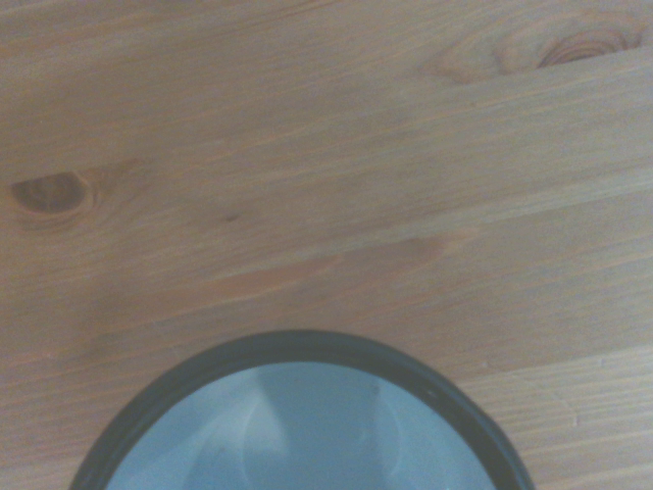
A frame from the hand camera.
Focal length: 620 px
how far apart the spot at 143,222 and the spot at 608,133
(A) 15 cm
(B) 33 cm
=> (A) 15 cm
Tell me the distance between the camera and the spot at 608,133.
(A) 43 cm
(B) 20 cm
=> (B) 20 cm
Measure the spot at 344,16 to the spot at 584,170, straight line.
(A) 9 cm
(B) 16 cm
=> (A) 9 cm
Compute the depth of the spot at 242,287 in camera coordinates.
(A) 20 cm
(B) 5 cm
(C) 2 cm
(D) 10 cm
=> (A) 20 cm
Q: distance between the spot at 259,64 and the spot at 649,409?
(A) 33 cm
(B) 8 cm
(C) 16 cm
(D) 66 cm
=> (C) 16 cm
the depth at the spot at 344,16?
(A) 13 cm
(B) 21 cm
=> (B) 21 cm
